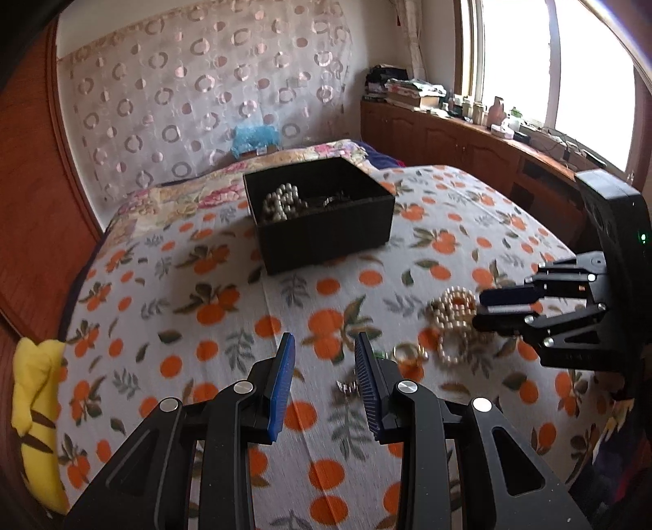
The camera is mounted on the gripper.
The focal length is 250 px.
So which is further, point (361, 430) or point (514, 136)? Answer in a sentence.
Comparing point (361, 430) with point (514, 136), the object at greater depth is point (514, 136).

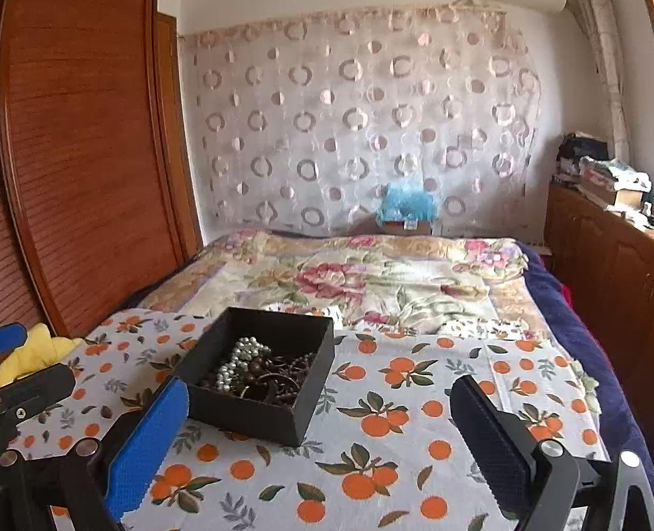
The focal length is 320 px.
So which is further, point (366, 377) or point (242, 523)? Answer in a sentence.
Comparing point (366, 377) with point (242, 523), the object at greater depth is point (366, 377).

